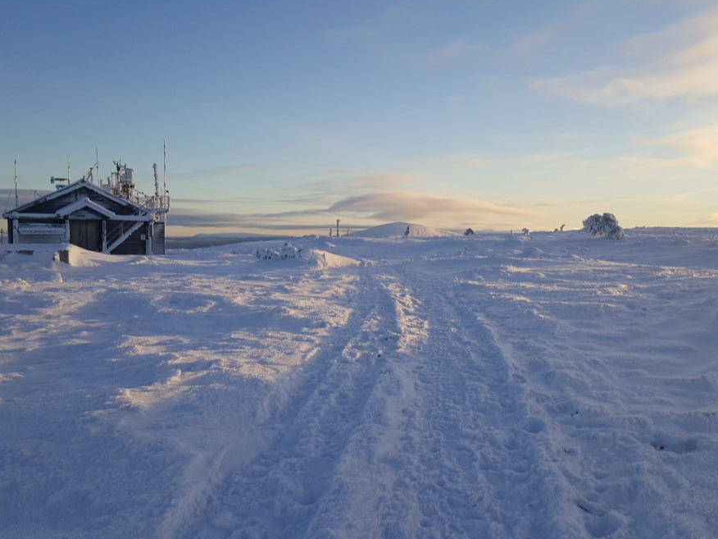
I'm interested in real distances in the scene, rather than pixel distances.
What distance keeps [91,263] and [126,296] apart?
29.9 feet

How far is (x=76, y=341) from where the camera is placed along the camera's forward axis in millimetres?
9135

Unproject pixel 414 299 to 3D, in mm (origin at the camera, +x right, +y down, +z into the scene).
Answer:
(1616, 892, 15121)

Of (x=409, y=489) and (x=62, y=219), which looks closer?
(x=409, y=489)

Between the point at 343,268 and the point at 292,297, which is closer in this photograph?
the point at 292,297

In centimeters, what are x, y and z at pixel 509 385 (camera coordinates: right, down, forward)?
(208, 160, 716)

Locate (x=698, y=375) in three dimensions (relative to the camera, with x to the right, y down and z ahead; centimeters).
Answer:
(454, 142, 695)

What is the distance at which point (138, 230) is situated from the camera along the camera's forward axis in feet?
104

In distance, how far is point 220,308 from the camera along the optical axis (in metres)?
12.8

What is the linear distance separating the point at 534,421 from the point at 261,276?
16627 mm

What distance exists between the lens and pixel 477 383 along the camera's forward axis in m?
7.27

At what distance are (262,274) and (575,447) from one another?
18.0 metres

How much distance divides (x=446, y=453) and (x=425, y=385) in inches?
83.2

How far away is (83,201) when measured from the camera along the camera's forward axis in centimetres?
2822

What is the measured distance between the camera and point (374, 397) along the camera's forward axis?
6612 mm

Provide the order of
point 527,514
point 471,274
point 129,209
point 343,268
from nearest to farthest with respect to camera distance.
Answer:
point 527,514, point 471,274, point 343,268, point 129,209

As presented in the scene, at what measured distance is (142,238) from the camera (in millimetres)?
31772

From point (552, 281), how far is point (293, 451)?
14184mm

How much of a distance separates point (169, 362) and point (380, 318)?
18.1ft

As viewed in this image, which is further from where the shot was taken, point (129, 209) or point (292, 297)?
point (129, 209)

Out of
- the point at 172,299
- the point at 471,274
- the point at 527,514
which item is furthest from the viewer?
the point at 471,274

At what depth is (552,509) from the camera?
4.13 m

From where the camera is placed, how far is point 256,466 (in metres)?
4.89
